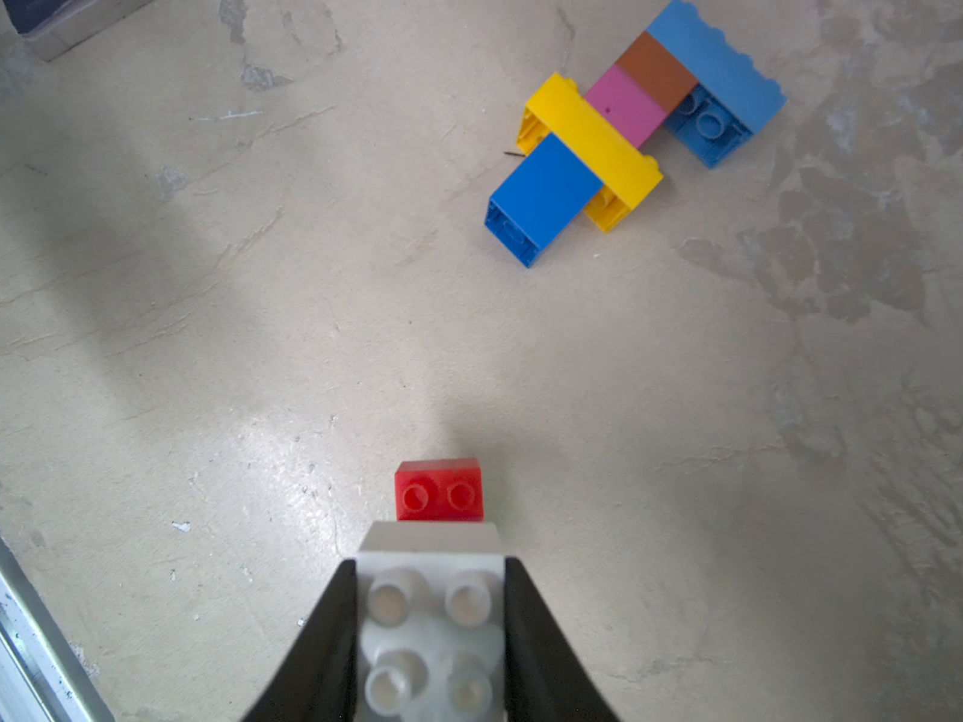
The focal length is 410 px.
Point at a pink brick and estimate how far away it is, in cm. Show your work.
Location: (617, 96)
Edges: (599, 80), (652, 131)
Apparent size = √((652 − 599)² + (131 − 80)²) = 74 px
True size ≈ 3.1 cm
Depth = focal length × true size / apparent size = 410 × 3.1 / 74 = 17.2 cm
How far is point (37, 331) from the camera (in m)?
0.217
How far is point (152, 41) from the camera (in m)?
0.221
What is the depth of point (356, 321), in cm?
21.0
